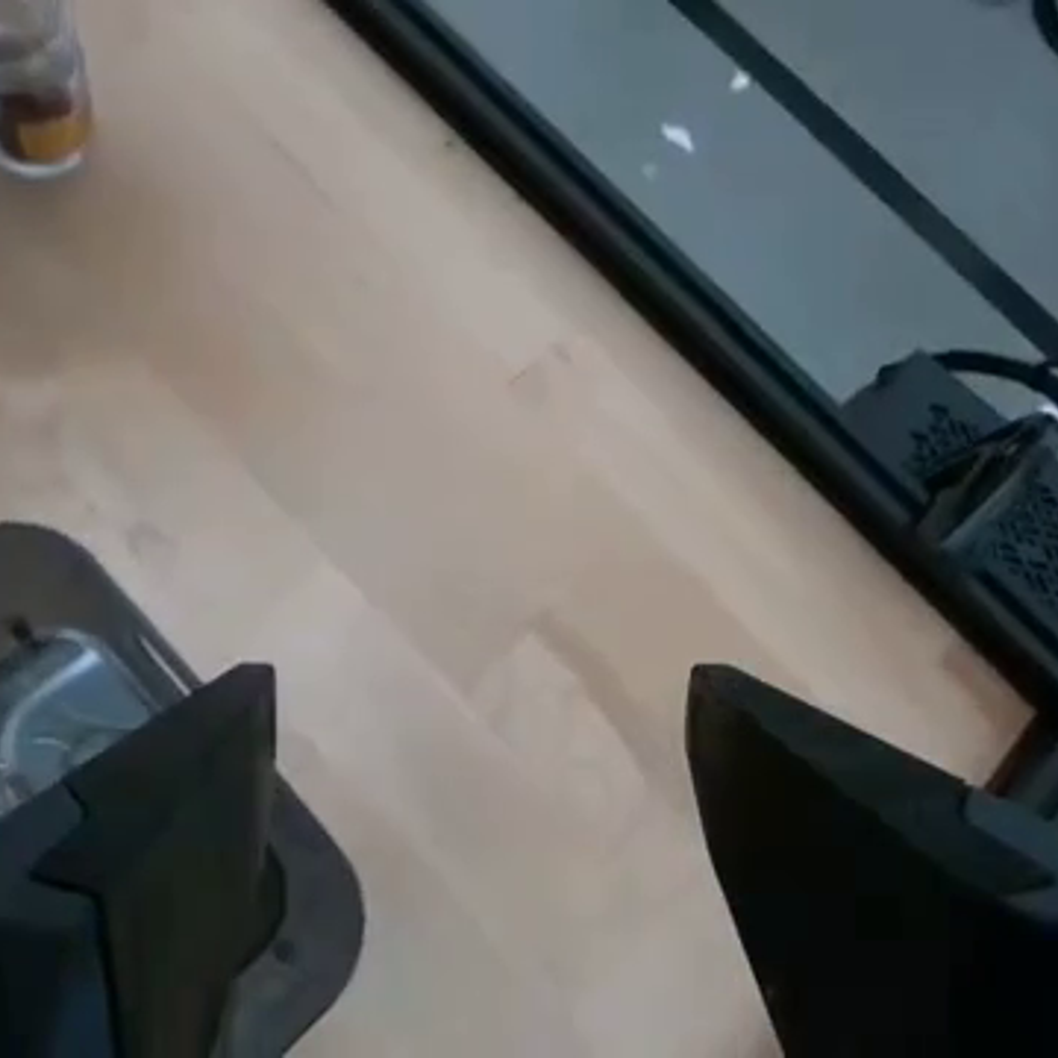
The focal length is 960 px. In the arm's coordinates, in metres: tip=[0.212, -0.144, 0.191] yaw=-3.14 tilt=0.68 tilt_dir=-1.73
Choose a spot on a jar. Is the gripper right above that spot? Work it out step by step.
Jar: pixel (27, 74)
Going straight down, the gripper lands at: (341, 787)
Offset right in the picture ≈ -0.111 m
Offset up in the picture ≈ 0.216 m
Picture right, in the arm's axes = (cos(yaw), sin(yaw)) = (cos(-3.14), sin(-3.14)) = (-1.000, -0.002)
Picture up, in the arm's axes = (-sin(yaw), cos(yaw)) = (0.002, -1.000)
Move = offset right × picture right + offset up × picture up = -0.111 × (-1.000, -0.002) + 0.216 × (0.002, -1.000) = (0.111, -0.216) m
New position = tip + move = (0.212, -0.144) + (0.111, -0.216) = (0.323, -0.360) m
Length of the move = √(0.111² + (-0.216)²) = 0.243 m
Lined up (within 0.02 m)? 0.243 ≥ 0.02, so no
